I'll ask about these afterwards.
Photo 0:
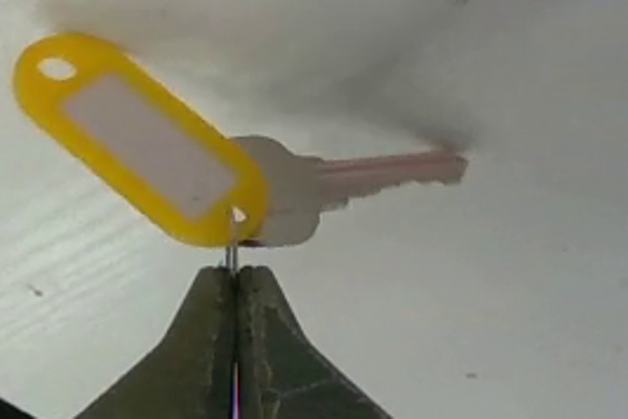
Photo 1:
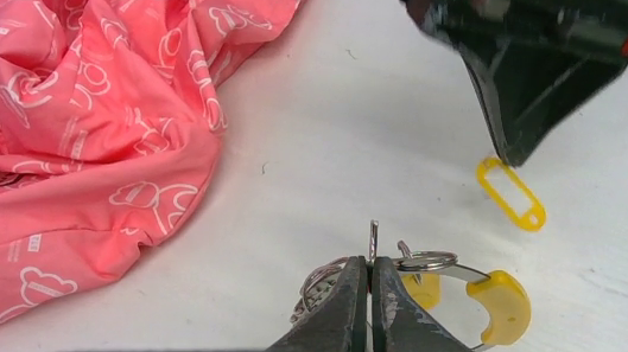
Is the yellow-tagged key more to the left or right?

right

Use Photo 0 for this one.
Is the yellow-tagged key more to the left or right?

left

